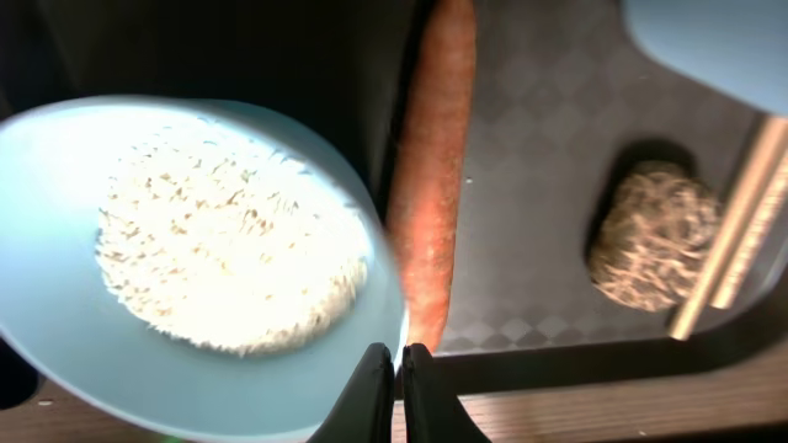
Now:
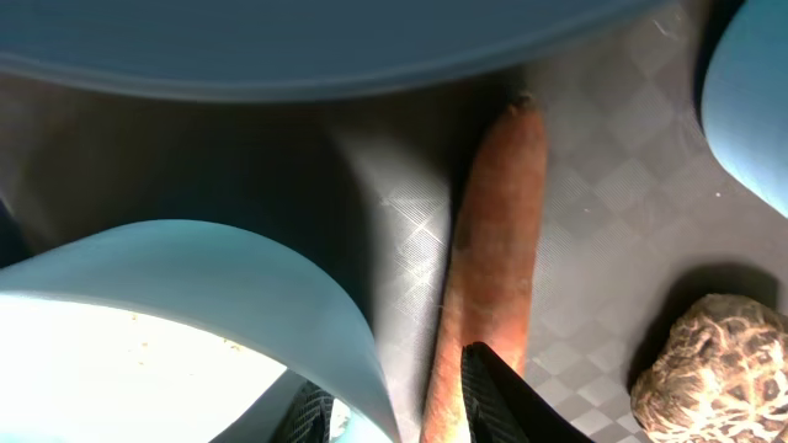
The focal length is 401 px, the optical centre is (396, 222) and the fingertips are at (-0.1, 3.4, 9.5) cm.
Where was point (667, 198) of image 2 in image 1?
[606, 82]
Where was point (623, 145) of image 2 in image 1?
[566, 38]
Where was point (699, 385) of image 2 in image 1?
[633, 229]
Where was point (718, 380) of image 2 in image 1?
[645, 222]
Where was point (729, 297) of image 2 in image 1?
[656, 161]
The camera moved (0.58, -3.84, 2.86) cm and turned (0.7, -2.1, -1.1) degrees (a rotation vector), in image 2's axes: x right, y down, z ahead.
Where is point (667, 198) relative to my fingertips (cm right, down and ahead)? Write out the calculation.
Same point in image 1: (606, 82)
Lens distortion: small
Corrected for the turn = (606, 82) rotated by (-0.7, 2.1, 1.1) degrees = (627, 89)
Disparity in y = 89 - 198 = -109 px
Pixels from centre = 89 - 222 = -133 px
Depth = (focal length × move down - pixels from centre × move ahead) / disparity = (401 × (-3.84) - (-133) × 2.86) / (-109) = (-1539.84 - (-380.38)) / (-109) = -1159.46 / (-109) = 10.6 cm
Right of the camera = (x - centre x) × depth / focal length = (667 - 396) × 10.6 / 401 = 7.2 cm
Down from the camera = (y - centre y) × depth / focal length = (198 - 222) × 10.6 / 401 = -0.6 cm
From the fingertips = (right, down, depth) - fingertips = (7.2, -0.6, 10.6) - (-0.1, 3.4, 9.5) = (7.3, -4.0, 1.1) cm
Is that point where the fingertips would close? no
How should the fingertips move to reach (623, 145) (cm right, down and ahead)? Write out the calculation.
Same point in image 1: (566, 38)
Lens distortion: small
Corrected for the turn = (566, 38) rotated by (-0.7, 2.1, 1.1) degrees = (586, 44)
Disparity in y = 44 - 145 = -101 px
Pixels from centre = 44 - 222 = -178 px
Depth = (focal length × move down - pixels from centre × move ahead) / disparity = (401 × (-3.84) - (-178) × 2.86) / (-101) = (-1539.84 - (-509.08)) / (-101) = -1030.76 / (-101) = 10.2 cm
Right of the camera = (x - centre x) × depth / focal length = (623 - 396) × 10.2 / 401 = 5.8 cm
Down from the camera = (y - centre y) × depth / focal length = (145 - 222) × 10.2 / 401 = -2.0 cm
From the fingertips = (right, down, depth) - fingertips = (5.8, -2.0, 10.2) - (-0.1, 3.4, 9.5) = (5.9, -5.4, 0.7) cm
Is that point where the fingertips would close? no
